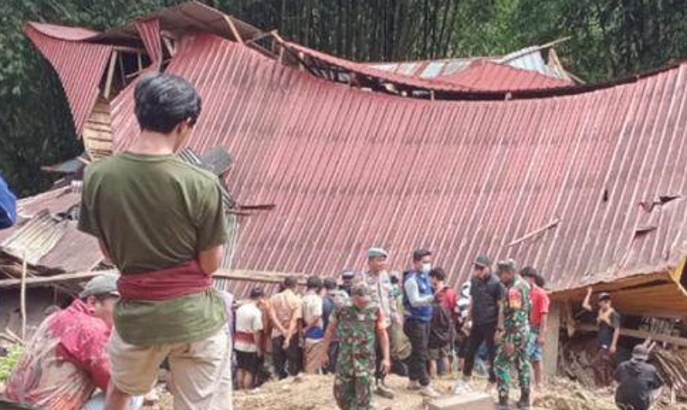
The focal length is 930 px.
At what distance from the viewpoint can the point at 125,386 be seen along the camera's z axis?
3247mm

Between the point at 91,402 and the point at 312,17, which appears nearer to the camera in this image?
the point at 91,402

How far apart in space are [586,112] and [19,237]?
7741 millimetres

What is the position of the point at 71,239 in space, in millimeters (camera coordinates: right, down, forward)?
(-3659, 456, 12776)

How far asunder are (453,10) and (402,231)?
13588mm

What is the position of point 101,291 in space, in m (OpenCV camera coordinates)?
(-0.97, 0.35, 3.79)

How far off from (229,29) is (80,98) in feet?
12.7

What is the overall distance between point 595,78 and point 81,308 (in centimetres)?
2010

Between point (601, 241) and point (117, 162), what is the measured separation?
320 inches

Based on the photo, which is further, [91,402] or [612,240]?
[612,240]

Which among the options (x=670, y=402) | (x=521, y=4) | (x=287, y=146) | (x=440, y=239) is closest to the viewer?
(x=670, y=402)

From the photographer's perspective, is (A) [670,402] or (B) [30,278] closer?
(A) [670,402]

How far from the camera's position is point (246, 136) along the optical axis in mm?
14169

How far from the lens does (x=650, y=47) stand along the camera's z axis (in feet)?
65.6

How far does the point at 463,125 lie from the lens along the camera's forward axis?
12977 millimetres

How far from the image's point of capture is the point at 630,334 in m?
10.2

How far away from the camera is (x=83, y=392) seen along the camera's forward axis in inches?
146

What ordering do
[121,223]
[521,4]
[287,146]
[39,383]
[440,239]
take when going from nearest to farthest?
[121,223]
[39,383]
[440,239]
[287,146]
[521,4]

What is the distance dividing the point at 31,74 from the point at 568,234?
15.9 metres

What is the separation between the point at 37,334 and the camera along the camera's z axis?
12.3ft

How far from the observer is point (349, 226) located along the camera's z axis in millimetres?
12590

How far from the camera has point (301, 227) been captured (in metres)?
12.9

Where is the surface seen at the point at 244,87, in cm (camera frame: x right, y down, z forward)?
(-155, -186, 1474)
